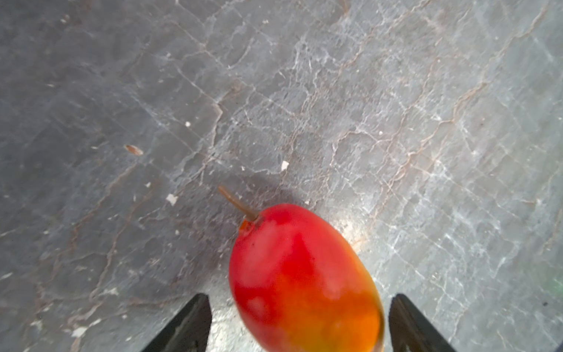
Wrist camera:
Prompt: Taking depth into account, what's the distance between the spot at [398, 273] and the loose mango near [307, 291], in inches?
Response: 3.2

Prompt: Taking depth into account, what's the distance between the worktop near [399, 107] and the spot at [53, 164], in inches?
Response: 6.3

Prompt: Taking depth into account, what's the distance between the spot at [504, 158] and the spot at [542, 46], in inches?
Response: 2.8

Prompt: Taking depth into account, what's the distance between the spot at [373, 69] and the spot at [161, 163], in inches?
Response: 4.4

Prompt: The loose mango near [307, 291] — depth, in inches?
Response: 3.2

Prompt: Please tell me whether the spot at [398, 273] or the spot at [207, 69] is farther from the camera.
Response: spot at [398, 273]

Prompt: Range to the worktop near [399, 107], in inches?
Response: 5.1

